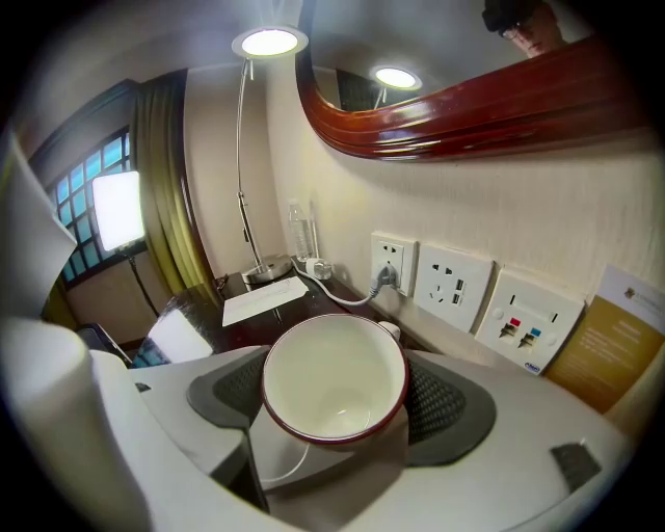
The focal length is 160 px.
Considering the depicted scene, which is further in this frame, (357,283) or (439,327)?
(357,283)

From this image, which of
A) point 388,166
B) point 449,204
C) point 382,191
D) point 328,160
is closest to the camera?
point 449,204

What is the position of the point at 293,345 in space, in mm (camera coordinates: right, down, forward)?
(-25, 46, 88)

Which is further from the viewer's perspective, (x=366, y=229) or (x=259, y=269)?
(x=259, y=269)

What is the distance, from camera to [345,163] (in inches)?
11.04

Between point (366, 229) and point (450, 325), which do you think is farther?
point (366, 229)

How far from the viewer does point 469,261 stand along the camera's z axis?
13.3cm

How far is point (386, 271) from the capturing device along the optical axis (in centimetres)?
24.2

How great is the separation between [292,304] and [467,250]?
0.322 m

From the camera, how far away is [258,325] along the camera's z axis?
28.0 cm

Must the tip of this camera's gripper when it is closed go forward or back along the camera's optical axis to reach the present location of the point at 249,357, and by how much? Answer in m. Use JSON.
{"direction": "back", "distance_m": 0.040}

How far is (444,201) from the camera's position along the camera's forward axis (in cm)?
14.4

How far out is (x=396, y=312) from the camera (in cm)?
26.2

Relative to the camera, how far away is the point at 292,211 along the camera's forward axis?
1.662 ft

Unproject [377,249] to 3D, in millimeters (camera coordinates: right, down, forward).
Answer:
(73, -34, 260)

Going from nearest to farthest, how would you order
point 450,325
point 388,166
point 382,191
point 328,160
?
point 450,325, point 388,166, point 382,191, point 328,160

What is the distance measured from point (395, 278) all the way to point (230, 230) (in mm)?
1125

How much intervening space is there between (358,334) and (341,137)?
11.60 inches

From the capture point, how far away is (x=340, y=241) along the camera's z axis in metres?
0.391

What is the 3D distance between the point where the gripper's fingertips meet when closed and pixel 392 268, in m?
0.172

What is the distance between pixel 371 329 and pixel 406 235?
164mm

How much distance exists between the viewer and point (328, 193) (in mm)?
378

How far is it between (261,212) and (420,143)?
3.637 ft

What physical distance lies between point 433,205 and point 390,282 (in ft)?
0.427

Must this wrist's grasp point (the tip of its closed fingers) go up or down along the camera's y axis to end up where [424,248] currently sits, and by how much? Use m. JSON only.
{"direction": "up", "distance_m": 0.079}

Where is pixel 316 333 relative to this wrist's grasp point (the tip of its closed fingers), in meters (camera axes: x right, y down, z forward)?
(-0.005, -0.013, -0.012)

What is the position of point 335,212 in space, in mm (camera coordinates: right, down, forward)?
(1, -142, 375)
